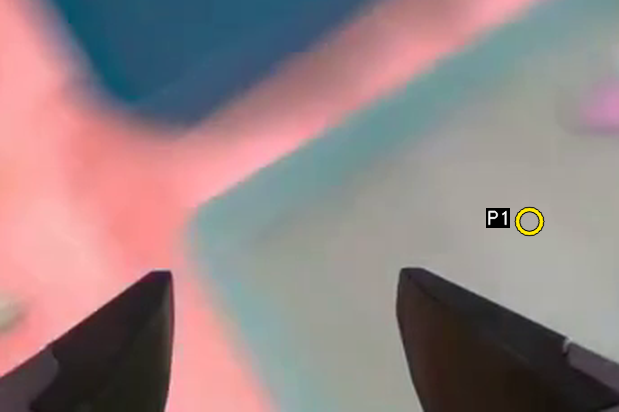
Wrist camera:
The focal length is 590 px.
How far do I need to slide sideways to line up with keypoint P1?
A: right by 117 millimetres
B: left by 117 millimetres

A

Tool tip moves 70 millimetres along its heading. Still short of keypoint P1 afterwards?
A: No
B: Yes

B

